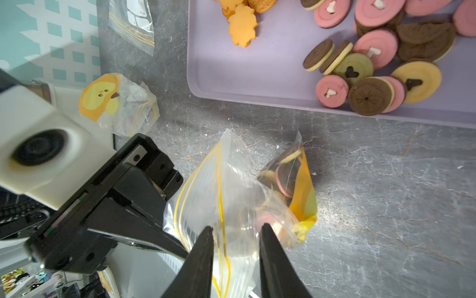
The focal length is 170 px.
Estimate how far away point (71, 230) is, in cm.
10.7
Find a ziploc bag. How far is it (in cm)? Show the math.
Location: (119, 103)
Opposite edges: (107, 129), (132, 81)
Span in pixels = √((132 − 107)² + (129 − 81)²) = 54 px
Real span ≈ 11.0 cm
Distance = focal length × real span ÷ span in pixels = 170 × 11.0 ÷ 54 = 34.6 cm
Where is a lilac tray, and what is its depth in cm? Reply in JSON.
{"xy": [260, 75], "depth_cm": 22.3}
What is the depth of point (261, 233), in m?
0.09
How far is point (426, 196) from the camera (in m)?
0.15
